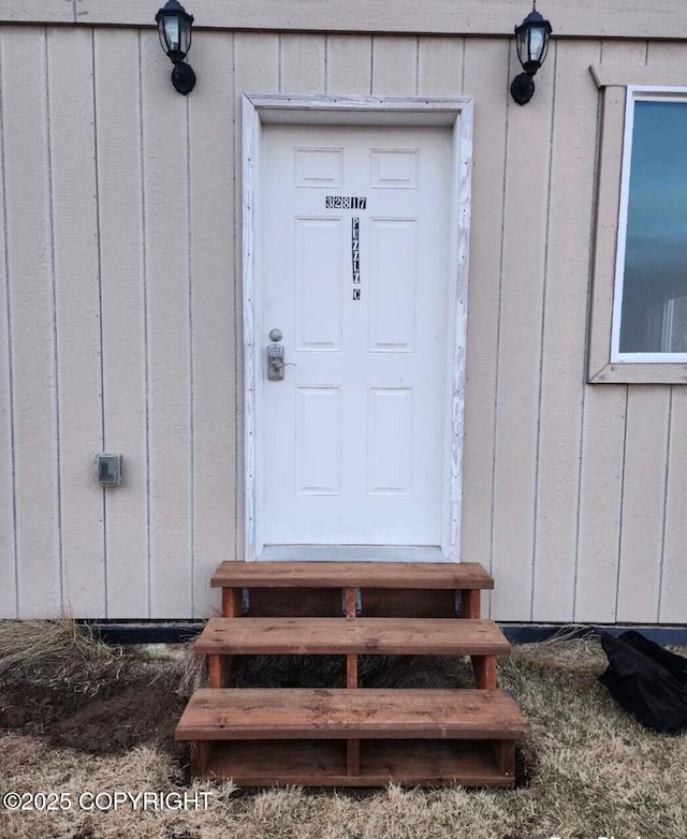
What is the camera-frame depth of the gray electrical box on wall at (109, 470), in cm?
236.7
